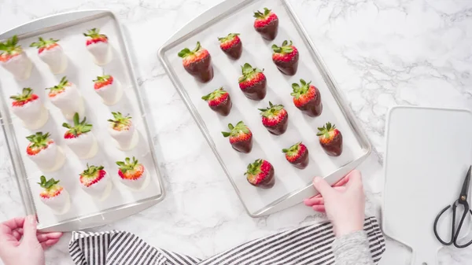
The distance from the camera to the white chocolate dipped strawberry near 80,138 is 0.93 m.
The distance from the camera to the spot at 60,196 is 0.94 m.
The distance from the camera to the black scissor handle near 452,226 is 0.97 m.
